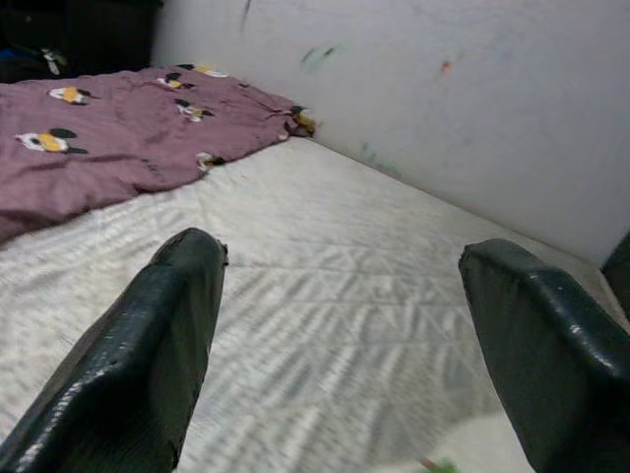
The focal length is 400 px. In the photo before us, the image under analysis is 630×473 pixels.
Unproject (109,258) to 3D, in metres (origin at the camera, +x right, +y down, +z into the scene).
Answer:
(-0.343, 0.042, 0.671)

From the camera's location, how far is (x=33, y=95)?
42.66 inches

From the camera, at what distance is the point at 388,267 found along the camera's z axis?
2.994 ft

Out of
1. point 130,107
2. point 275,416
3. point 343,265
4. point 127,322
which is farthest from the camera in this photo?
point 130,107

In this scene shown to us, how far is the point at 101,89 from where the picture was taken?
123.4 cm

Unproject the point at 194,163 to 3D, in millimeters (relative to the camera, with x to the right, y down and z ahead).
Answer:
(-303, -177, 1008)

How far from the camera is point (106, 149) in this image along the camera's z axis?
928 millimetres

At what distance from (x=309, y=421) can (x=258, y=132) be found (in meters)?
1.014

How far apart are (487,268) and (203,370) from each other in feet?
0.218

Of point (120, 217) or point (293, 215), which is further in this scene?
point (293, 215)

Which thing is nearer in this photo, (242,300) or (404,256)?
(242,300)

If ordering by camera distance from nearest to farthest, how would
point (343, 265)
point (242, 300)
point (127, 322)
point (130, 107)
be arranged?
point (127, 322) → point (242, 300) → point (343, 265) → point (130, 107)

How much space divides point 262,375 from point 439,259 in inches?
24.31

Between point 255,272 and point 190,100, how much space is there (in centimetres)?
85.2

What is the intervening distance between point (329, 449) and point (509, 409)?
48.0cm

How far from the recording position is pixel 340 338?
67.3 centimetres

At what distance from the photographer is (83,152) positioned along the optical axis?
0.892 meters

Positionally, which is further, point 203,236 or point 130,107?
point 130,107

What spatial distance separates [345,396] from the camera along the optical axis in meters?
0.576

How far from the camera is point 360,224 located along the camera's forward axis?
105.3 centimetres

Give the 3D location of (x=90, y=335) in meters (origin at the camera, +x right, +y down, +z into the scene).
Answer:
(-0.034, 0.015, 0.060)

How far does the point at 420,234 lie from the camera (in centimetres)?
111.4

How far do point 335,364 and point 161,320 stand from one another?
0.593 m
